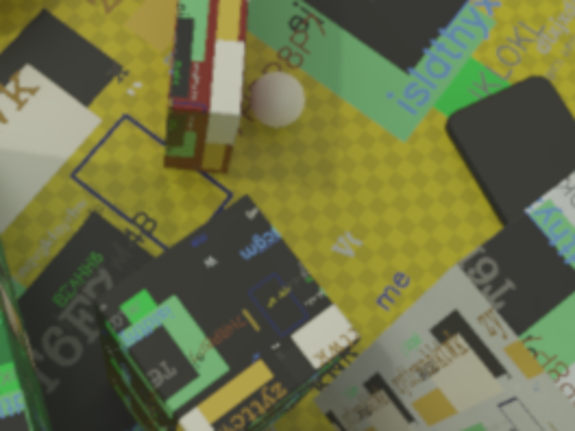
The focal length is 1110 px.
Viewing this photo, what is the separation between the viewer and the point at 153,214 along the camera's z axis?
613 millimetres

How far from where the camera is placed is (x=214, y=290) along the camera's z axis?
1.345 ft

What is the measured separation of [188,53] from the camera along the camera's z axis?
54.7cm

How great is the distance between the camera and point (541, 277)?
0.326 metres

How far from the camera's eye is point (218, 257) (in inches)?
16.29
